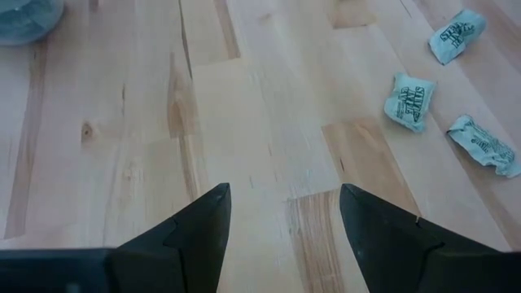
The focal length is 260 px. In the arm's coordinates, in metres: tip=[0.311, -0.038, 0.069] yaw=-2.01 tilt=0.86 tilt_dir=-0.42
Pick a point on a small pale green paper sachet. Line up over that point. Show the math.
Small pale green paper sachet: pixel (489, 150)
Where the gripper would land: (280, 229)
Offset right in the image: about 0.144 m
Offset up in the image: about 0.050 m
Image right, in the arm's axes = (cos(yaw), sin(yaw)) = (cos(-2.01), sin(-2.01)) = (-0.425, -0.905)
Image up, in the arm's axes = (-sin(yaw), cos(yaw)) = (0.905, -0.425)
Move = offset right * image right + offset up * image up = 0.144 * (-0.425, -0.905) + 0.050 * (0.905, -0.425) = (-0.016, -0.152) m
Target = tip + move = (0.311, -0.038) + (-0.016, -0.152) = (0.295, -0.190) m
Length of the move = sqrt((-0.016)^2 + (-0.152)^2) = 0.153 m
Lined up before moving (within 0.02 m)? 0.153 >= 0.02, so no
